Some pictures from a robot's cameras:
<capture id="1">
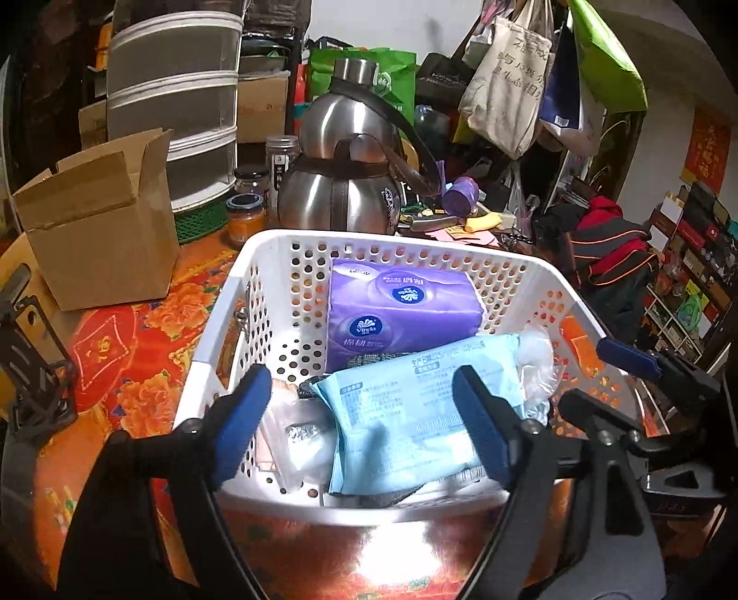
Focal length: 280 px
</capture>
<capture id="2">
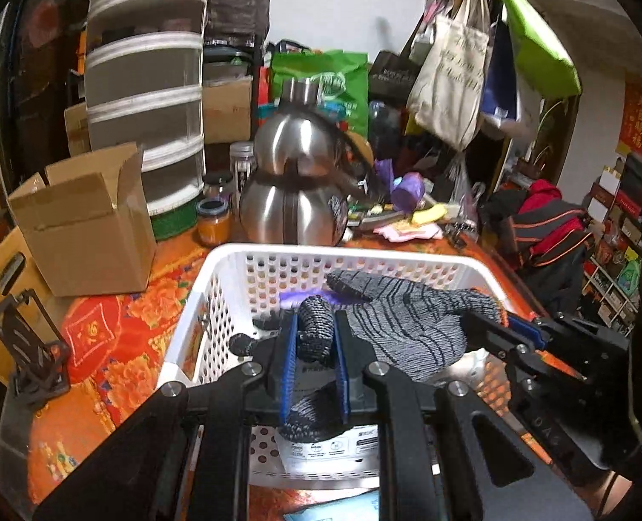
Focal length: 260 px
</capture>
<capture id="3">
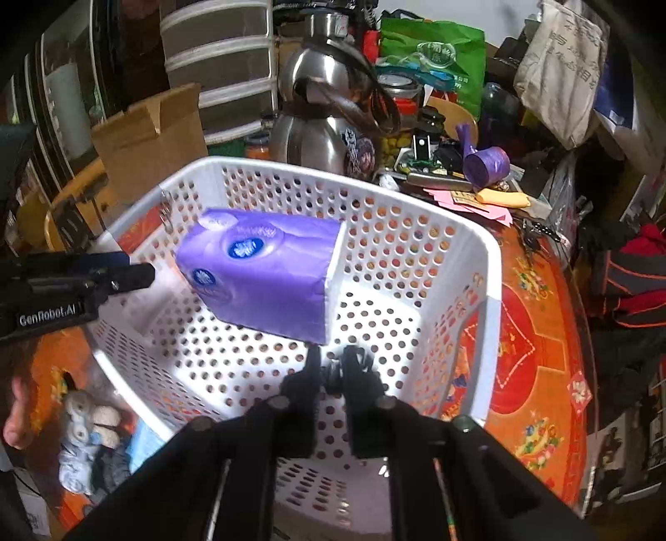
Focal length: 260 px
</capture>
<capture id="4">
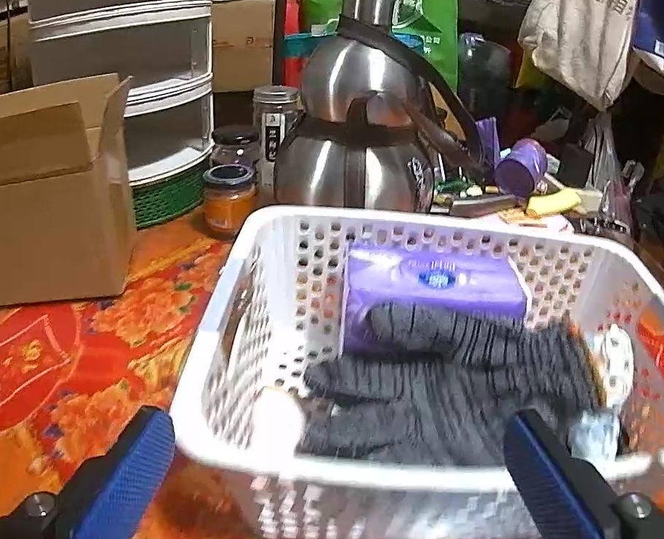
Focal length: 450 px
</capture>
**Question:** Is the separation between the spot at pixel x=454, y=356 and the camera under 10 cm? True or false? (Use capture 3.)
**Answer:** False

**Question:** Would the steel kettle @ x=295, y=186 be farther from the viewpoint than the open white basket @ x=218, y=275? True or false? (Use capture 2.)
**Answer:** True

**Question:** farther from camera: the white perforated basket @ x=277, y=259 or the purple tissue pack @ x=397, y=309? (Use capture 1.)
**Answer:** The white perforated basket

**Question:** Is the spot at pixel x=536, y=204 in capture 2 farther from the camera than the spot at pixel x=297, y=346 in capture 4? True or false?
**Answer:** True

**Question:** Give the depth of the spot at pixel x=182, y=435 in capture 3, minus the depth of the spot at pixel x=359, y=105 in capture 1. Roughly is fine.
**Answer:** -20 cm

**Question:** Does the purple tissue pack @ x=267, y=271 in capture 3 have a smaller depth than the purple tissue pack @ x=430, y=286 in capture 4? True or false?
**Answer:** True

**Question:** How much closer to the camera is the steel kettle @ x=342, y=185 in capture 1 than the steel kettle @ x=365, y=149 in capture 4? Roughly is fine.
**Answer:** 9 cm

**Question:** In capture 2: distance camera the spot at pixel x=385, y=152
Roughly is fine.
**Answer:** 101 cm

